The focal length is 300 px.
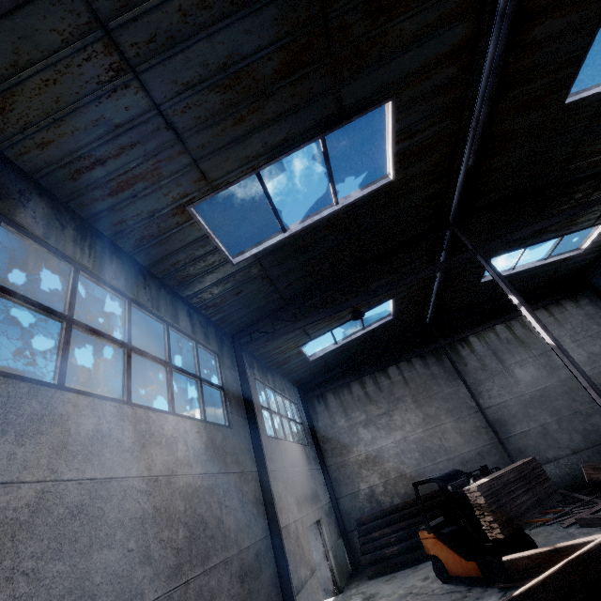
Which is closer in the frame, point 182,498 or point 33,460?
point 33,460

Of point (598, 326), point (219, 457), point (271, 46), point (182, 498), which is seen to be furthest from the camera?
point (598, 326)

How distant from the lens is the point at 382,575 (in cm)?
1045

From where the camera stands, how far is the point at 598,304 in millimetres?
14781

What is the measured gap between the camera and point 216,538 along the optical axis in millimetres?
5137

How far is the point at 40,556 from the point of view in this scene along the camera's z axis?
8.96 feet

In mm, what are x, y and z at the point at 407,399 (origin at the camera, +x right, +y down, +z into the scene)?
(5342, 4966, 15062)

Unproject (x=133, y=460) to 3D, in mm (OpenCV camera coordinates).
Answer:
(-2297, 2206, 4141)

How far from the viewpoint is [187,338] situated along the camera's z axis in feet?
23.5

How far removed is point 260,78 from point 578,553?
25.7 ft

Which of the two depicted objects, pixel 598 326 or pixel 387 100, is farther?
pixel 598 326

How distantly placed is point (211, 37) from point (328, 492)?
52.7 feet

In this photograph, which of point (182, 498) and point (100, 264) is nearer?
point (182, 498)

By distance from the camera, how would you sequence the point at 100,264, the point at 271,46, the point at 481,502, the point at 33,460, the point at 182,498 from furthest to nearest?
the point at 481,502, the point at 100,264, the point at 182,498, the point at 271,46, the point at 33,460

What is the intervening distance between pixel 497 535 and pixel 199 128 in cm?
977

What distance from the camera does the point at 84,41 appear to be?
3.61 metres

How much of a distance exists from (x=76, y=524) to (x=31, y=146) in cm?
479

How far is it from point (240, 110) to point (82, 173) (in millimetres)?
2661

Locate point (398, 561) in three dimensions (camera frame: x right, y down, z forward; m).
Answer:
(3.42, 9.08, 10.47)

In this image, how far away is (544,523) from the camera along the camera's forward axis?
32.0ft

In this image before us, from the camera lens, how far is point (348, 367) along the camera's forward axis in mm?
16516

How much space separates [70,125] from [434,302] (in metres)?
13.9

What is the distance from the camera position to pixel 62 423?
11.2ft
